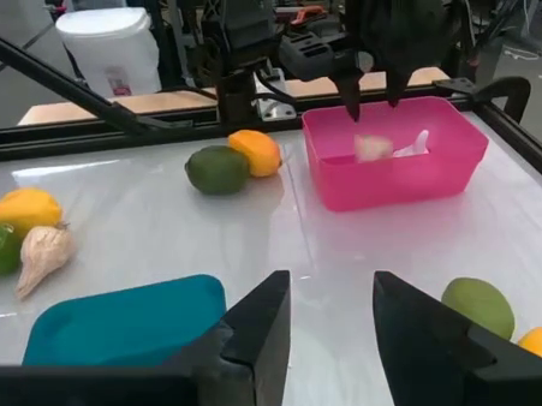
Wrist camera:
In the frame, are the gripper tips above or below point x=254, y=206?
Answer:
In the frame, the gripper tips are below point x=254, y=206.
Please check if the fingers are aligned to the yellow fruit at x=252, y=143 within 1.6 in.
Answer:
No.
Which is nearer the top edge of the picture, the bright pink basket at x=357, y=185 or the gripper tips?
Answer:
The bright pink basket at x=357, y=185 is closer to the top edge than the gripper tips.
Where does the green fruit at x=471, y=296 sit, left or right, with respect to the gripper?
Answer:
Right, that's it.
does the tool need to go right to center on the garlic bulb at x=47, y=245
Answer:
No.
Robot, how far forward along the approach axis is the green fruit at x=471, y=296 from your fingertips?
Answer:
Estimated 161 mm.
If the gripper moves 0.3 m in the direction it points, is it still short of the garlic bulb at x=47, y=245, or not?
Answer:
No.
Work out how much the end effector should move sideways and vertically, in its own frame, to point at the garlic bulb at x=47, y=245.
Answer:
The sideways and vertical offset from the gripper's axis to the garlic bulb at x=47, y=245 is 244 mm left and 93 mm down.
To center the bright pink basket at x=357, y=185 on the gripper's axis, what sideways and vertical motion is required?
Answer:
The alignment correction needed for the bright pink basket at x=357, y=185 in the gripper's frame is 50 mm right and 56 mm down.
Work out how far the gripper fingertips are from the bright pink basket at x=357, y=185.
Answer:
About 309 mm from the bright pink basket at x=357, y=185.
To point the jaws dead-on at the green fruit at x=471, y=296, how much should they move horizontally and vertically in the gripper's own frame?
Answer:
The in-plane displacement from the gripper axis to the green fruit at x=471, y=296 amounts to 121 mm right and 104 mm down.
